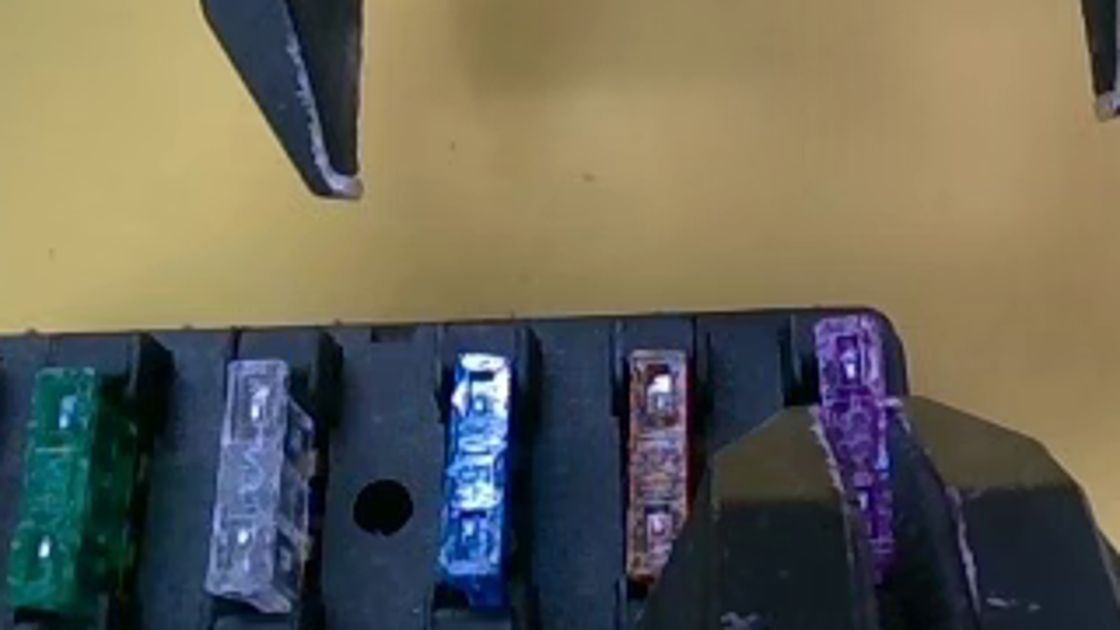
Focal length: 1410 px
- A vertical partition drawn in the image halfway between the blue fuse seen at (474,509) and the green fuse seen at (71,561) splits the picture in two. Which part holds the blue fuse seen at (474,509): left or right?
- Right
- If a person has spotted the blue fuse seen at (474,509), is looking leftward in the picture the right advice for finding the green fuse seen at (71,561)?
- Yes
